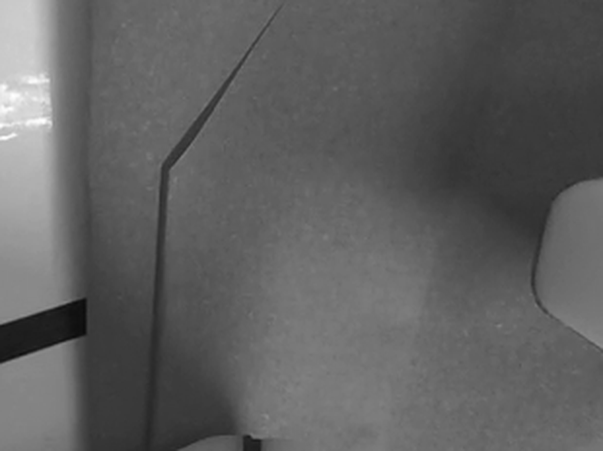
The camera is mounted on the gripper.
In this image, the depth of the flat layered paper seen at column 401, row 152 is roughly 0.101 metres.
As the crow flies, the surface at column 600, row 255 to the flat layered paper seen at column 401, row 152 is 0.027 metres.
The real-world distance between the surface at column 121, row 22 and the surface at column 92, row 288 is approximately 0.028 metres.
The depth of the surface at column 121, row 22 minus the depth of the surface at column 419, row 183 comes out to -0.026 metres.
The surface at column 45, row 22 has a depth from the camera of 0.075 metres.
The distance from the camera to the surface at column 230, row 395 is 0.091 metres.
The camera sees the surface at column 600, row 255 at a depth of 0.087 metres.
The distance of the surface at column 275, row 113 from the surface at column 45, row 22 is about 0.028 metres.
